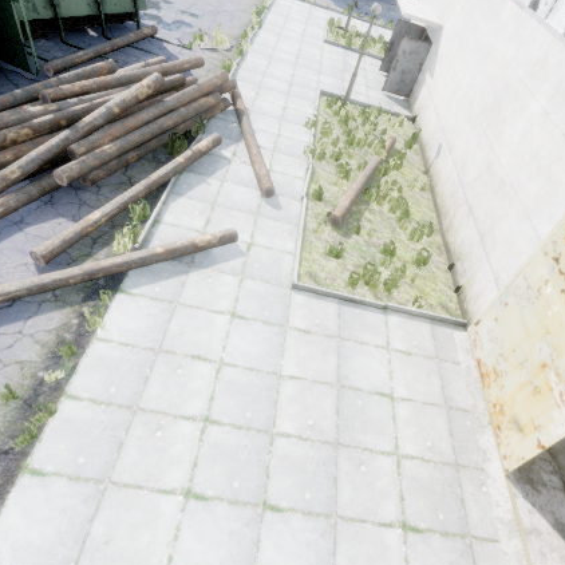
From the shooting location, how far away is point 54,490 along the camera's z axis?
18.2 ft

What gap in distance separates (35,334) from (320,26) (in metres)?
20.8

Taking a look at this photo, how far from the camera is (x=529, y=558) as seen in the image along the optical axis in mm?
5939

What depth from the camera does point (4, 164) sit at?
27.9 feet

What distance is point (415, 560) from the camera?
5.77 m

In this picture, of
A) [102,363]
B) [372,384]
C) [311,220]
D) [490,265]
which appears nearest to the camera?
[102,363]

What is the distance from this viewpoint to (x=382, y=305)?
8.65 m

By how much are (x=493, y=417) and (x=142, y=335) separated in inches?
240

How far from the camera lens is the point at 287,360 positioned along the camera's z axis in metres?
7.45

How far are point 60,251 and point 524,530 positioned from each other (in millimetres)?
8654

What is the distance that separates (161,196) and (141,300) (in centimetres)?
298

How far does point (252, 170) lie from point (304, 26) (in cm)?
1377

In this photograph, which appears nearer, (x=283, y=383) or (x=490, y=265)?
(x=283, y=383)

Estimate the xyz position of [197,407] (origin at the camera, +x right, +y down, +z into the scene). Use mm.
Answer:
(-1231, 1842, 6592)

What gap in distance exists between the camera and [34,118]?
29.8 feet

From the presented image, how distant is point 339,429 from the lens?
22.3 ft

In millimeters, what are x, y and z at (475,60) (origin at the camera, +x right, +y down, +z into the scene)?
(5365, -6135, 11155)

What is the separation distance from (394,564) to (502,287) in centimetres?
497

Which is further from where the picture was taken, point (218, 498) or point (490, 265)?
point (490, 265)

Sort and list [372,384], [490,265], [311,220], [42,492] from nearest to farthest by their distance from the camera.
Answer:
[42,492]
[372,384]
[490,265]
[311,220]

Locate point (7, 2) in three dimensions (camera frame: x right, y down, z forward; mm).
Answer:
(-6324, -6524, 10165)

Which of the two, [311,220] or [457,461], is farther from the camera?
[311,220]

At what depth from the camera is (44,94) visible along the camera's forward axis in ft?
31.2
